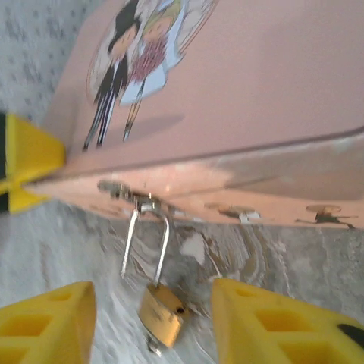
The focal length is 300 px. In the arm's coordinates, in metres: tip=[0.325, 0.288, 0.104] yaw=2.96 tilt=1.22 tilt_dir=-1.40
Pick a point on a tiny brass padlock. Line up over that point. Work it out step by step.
Tiny brass padlock: at (164, 314)
Spot straight below the gripper: (154, 294)
Error right in the image ≈ -0.053 m (as if seen from straight overhead; perspective puts the point's pixel right of the landing spot)
Error up in the image ≈ 0.011 m (as if seen from straight overhead; perspective puts the point's pixel below the landing spot)
Image right, in the arm's axes = (cos(yaw), sin(yaw)) = (cos(2.96), sin(2.96)) = (-0.984, 0.181)
Image up, in the arm's axes = (-sin(yaw), cos(yaw)) = (-0.181, -0.984)
Move = error right × image right + error up × image up = -0.053 × (-0.984, 0.181) + 0.011 × (-0.181, -0.984) = (0.050, -0.020) m
Goal = tip + move = (0.325, 0.288) + (0.050, -0.020) = (0.375, 0.268) m
Distance to move = √(0.050² + (-0.020)²) = 0.054 m
Lined up to begin with (within 0.02 m)? 0.054 ≥ 0.02, so no
